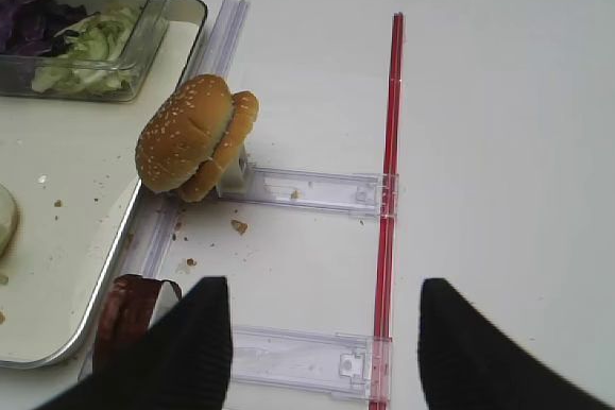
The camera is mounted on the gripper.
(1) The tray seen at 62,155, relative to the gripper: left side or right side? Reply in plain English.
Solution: To center on the tray seen at 62,155, the arm must translate left.
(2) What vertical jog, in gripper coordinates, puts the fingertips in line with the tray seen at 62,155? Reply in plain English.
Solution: The up/down offset of the tray seen at 62,155 from the tool axis, in the gripper's frame, is 6.9 cm down.
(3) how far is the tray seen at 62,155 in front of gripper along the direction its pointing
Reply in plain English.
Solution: The remaining forward travel before the fingers are even with the tray seen at 62,155 is 30.5 cm.
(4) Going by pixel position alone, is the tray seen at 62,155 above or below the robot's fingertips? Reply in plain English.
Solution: In the image, the tray seen at 62,155 is above the robot's fingertips.
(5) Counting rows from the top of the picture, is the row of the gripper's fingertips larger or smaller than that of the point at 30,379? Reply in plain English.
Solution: The row number is smaller for the gripper's fingertips.
